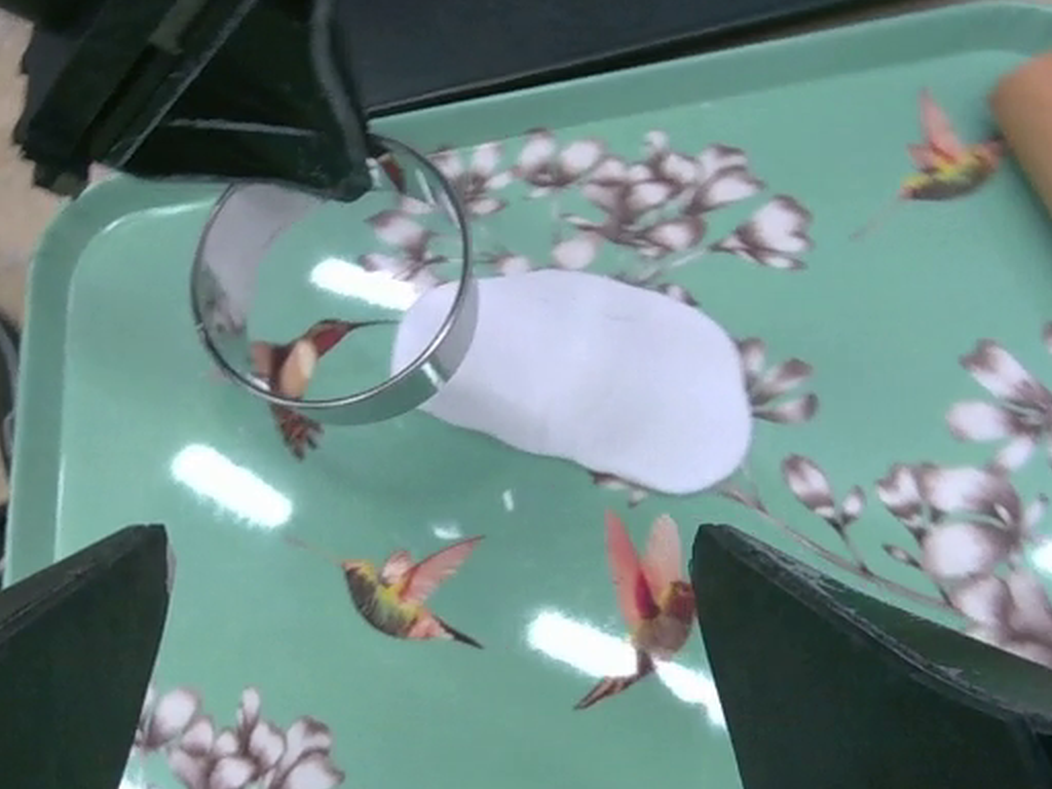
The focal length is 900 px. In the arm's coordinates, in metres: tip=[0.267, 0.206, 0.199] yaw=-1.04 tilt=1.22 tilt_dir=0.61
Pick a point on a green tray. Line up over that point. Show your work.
Green tray: pixel (1036, 463)
Spot straight below the gripper: (542, 669)
Offset right in the picture: about 0.171 m
Offset up in the picture: about 0.063 m
Picture right, in the arm's axes = (cos(yaw), sin(yaw)) = (cos(-1.04), sin(-1.04)) = (0.506, -0.862)
Picture up, in the arm's axes = (-sin(yaw), cos(yaw)) = (0.862, 0.506)
Move = offset right * picture right + offset up * picture up = 0.171 * (0.506, -0.862) + 0.063 * (0.862, 0.506) = (0.141, -0.116) m
Goal = tip + move = (0.267, 0.206) + (0.141, -0.116) = (0.408, 0.090) m
Length of the move = sqrt(0.141^2 + (-0.116)^2) = 0.183 m
Already lined up (within 0.02 m)? 0.183 >= 0.02, so no
